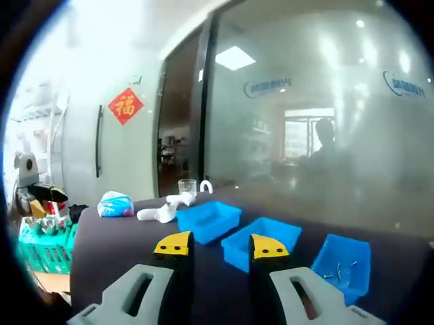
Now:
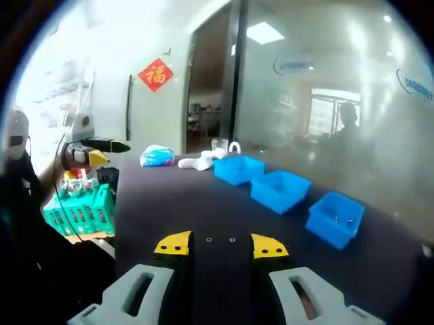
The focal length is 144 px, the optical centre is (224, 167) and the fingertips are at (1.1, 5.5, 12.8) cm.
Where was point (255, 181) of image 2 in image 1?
[229, 244]
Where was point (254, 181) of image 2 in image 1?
[227, 244]
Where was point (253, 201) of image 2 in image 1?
[229, 267]
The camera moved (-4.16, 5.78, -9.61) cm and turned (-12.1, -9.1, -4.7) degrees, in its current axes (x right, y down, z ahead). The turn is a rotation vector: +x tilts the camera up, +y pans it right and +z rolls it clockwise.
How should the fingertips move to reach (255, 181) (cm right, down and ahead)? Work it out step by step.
Match in image 1: (229, 244)
Lens distortion: too large to triangulate
Depth by eye: about 37.0 cm
Right of the camera: about 8.2 cm
Down from the camera: about 3.8 cm
Offset = (right, down, depth) - fingertips = (8.2, 3.8, 37.0) - (1.1, 5.5, 12.8) = (7.1, -1.7, 24.2) cm
Between the fingers? no
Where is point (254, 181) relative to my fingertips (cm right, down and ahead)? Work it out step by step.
Match in image 1: (227, 244)
Lens distortion: too large to triangulate
Depth by eye: about 37.1 cm
Right of the camera: about 7.9 cm
Down from the camera: about 3.9 cm
Offset = (right, down, depth) - fingertips = (7.9, 3.9, 37.1) - (1.1, 5.5, 12.8) = (6.8, -1.6, 24.3) cm
Between the fingers? no
